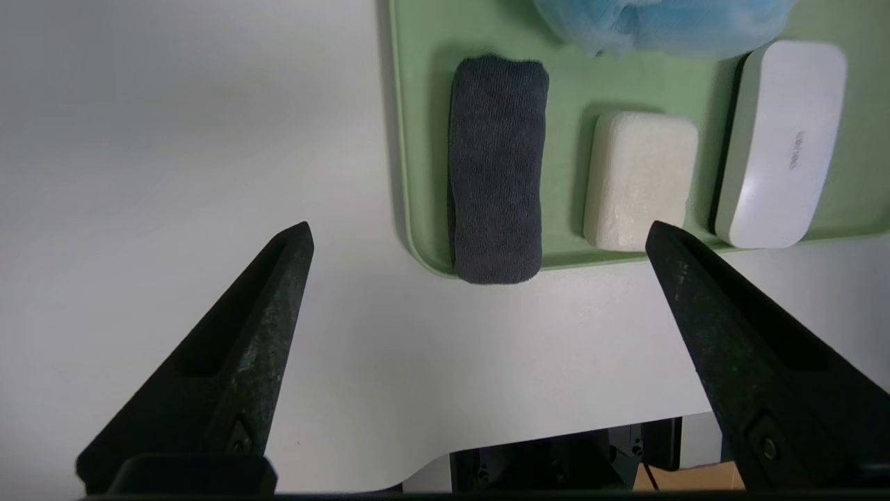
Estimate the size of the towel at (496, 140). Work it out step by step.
True size ≈ 12.5 cm
Opposite edges: (491, 284), (500, 56)
Apparent size = sqrt((500 - 491)^2 + (284 - 56)^2) = 228 px
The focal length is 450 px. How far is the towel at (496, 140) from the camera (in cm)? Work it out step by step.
Depth = focal length * true size / apparent size = 450 * 12.5 / 228 = 24.7 cm
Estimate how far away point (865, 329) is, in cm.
36.8
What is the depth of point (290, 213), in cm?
27.7
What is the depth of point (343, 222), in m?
0.284
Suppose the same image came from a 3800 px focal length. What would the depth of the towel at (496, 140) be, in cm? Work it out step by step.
Depth = focal length * true size / apparent size = 3800 * 12.5 / 228 = 208.3 cm
